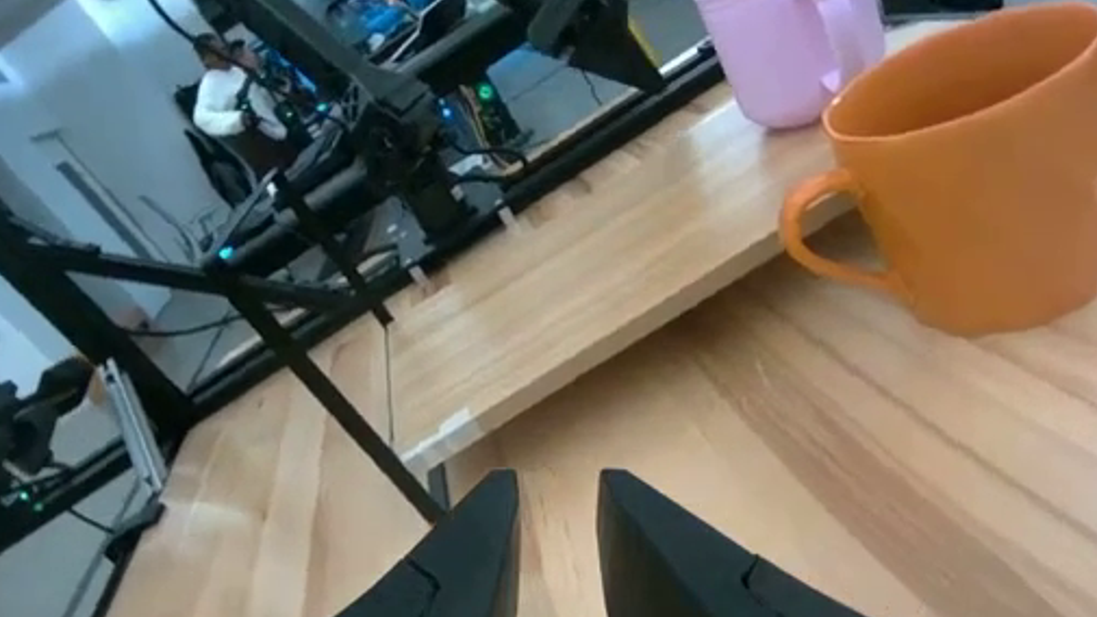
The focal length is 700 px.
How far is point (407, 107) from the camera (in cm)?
65.5
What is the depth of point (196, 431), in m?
0.761
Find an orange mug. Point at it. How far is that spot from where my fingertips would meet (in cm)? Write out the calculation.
Where the fingertips would meet: pixel (568, 495), depth ≈ 10.9 cm
Orange mug: pixel (987, 166), depth ≈ 23.2 cm
Forward = object depth − fingertip depth = 23.2 − 10.9 = 12.3 cm
Right of the fingertips ≈ 15.2 cm
Down from the fingertips ≈ -8.8 cm
Total distance = √(forward² + right² + down²) = √(12.3² + 15.2² + (-8.8)²) = 21.4 cm
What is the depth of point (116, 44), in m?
3.993
